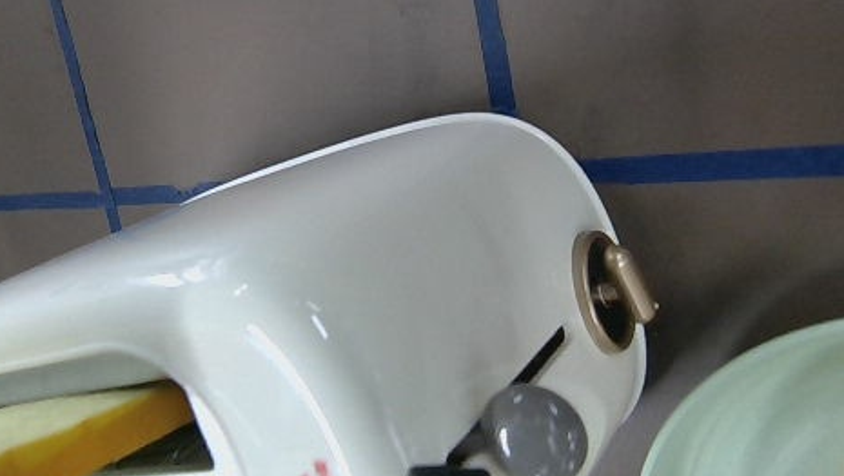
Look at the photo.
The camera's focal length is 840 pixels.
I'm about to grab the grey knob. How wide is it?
About 2.4cm across.
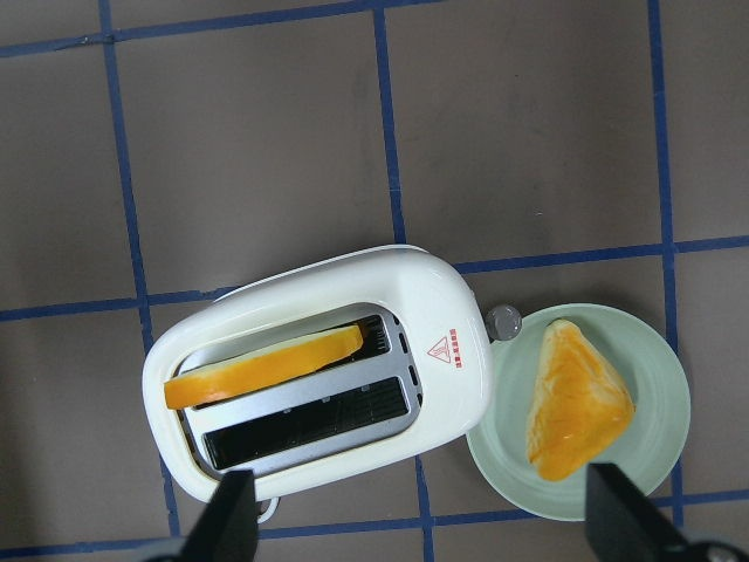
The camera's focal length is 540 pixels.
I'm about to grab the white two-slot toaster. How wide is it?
About 13.7cm across.
